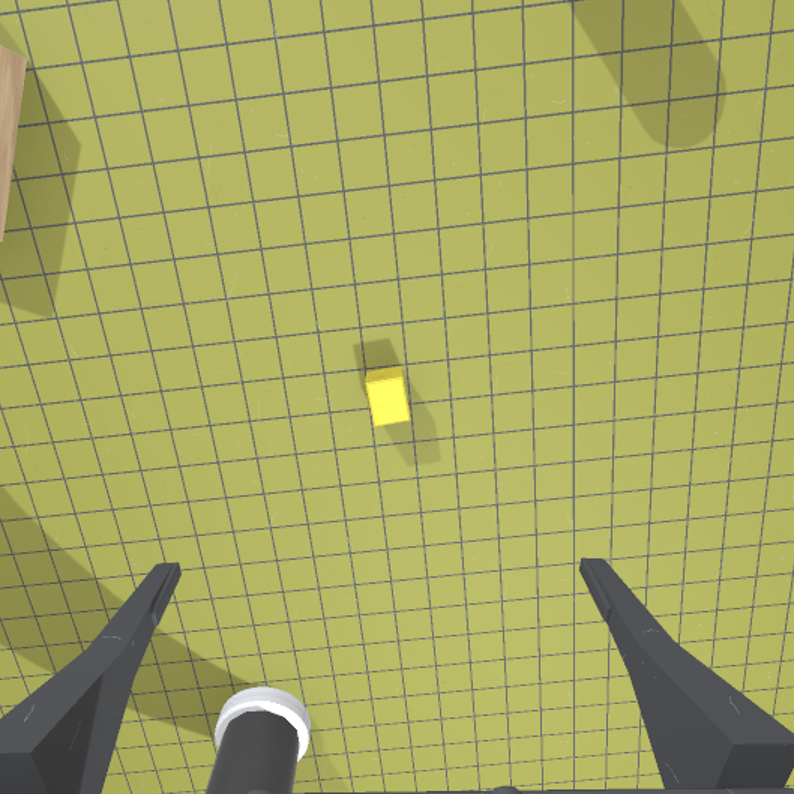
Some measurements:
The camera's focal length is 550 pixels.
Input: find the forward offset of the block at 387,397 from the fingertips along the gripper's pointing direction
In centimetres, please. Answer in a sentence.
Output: In the pointing direction, the distance still to close between the jaws and the block at 387,397 is 26.0 cm.
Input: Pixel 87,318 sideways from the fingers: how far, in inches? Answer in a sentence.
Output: With respect to the gripper tips, the lateral displacement of pixel 87,318 is 8.7 in to the left.
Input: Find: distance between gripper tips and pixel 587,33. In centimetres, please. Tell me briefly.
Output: Right now, pixel 587,33 is 39.4 cm from the gripper tips.
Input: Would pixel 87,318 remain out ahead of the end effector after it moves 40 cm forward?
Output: No.
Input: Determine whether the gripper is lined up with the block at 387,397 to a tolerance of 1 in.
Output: No.
